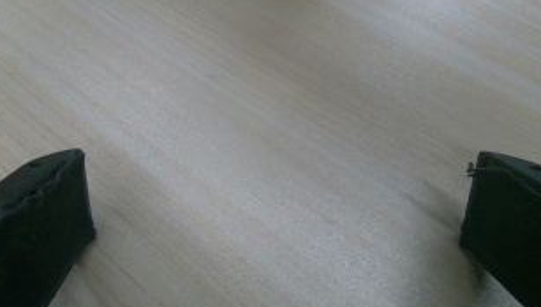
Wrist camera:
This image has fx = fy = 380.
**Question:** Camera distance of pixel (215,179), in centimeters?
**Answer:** Approximately 10.4 cm.

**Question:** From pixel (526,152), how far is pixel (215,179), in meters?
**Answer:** Roughly 0.088 m.

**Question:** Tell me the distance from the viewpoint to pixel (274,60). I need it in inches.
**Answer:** The camera is 4.7 in from pixel (274,60).

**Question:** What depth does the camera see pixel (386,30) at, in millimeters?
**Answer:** It's about 128 mm away.

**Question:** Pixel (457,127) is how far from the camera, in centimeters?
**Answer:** Estimated at 11.5 cm.

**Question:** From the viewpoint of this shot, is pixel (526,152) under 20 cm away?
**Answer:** Yep.

